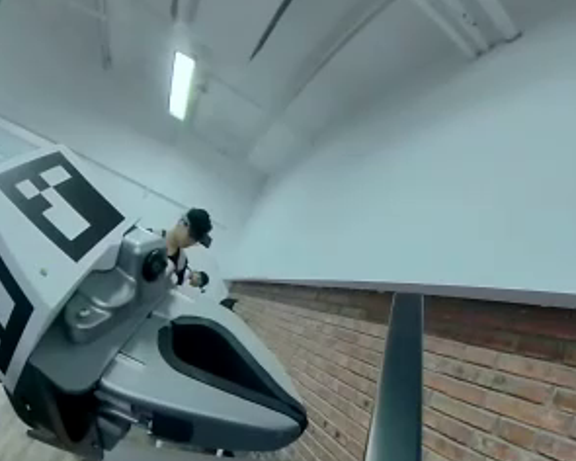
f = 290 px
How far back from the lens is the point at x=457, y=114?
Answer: ~1179 millimeters
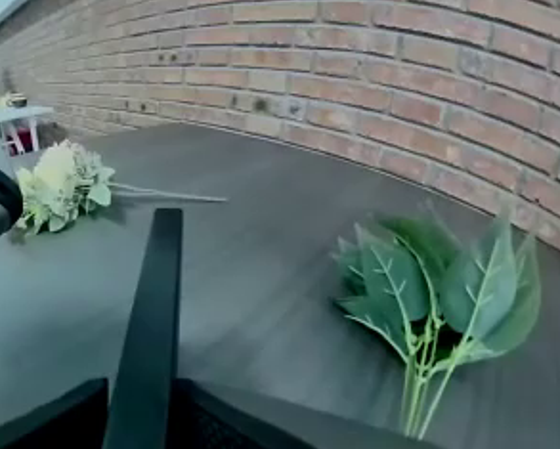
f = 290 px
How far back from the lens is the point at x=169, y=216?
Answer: ~131 millimeters
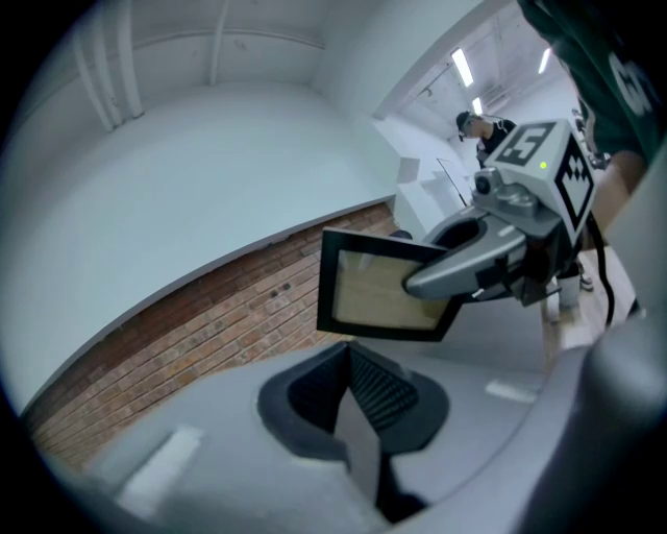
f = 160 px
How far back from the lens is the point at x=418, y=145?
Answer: ~2039 millimeters
